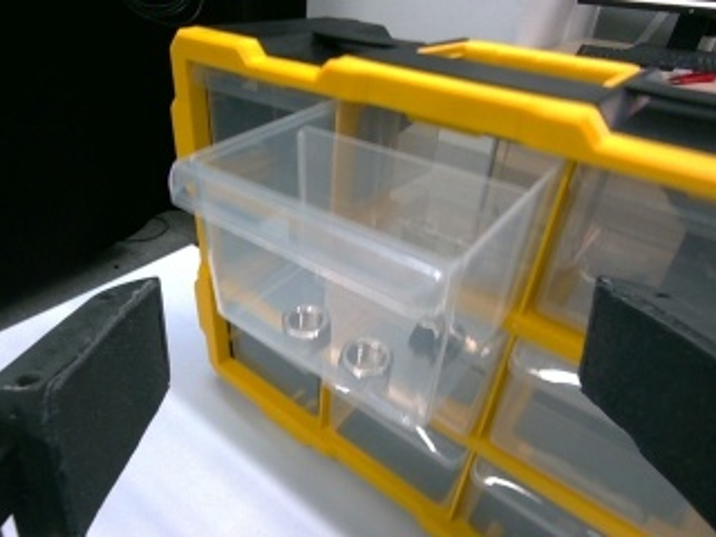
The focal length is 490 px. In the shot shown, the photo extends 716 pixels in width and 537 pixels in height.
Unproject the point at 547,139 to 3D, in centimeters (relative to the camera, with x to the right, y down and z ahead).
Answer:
(7.4, -5.1, 19.5)

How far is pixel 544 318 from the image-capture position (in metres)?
0.24

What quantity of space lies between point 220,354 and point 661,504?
0.35 m

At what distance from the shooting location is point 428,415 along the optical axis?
0.594ft

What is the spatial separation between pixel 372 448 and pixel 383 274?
275mm

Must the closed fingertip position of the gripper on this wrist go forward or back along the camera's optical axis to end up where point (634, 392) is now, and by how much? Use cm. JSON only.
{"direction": "back", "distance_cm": 2.6}

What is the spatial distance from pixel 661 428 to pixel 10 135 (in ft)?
4.83

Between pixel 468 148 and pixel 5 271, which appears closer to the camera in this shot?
pixel 468 148

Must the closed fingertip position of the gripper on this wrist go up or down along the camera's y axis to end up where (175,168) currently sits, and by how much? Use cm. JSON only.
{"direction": "up", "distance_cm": 4.5}

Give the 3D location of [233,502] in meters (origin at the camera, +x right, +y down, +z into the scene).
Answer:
(-0.096, 0.181, 0.369)

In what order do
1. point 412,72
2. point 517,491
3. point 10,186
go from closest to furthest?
point 412,72 → point 517,491 → point 10,186

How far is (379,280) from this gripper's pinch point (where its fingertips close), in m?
0.03

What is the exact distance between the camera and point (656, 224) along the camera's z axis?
19.0cm

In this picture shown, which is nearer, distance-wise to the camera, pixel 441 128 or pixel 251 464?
pixel 441 128

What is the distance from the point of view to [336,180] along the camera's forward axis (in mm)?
238

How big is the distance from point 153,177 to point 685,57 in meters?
1.66

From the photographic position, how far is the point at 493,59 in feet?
1.06

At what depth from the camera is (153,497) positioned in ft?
1.20

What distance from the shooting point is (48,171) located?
50.71 inches

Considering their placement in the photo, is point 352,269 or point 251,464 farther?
point 251,464

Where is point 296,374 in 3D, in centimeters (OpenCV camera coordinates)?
(-5.1, 8.8, 40.2)

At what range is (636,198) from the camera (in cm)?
18.9

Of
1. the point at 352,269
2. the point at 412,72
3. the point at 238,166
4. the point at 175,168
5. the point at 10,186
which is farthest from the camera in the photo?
the point at 10,186

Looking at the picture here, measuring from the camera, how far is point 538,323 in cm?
24.2

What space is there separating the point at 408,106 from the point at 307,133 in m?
0.05

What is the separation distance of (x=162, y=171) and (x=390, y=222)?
5.267 feet

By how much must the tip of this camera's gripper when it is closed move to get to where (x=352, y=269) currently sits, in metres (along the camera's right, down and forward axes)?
(-0.004, -0.006, 0.034)
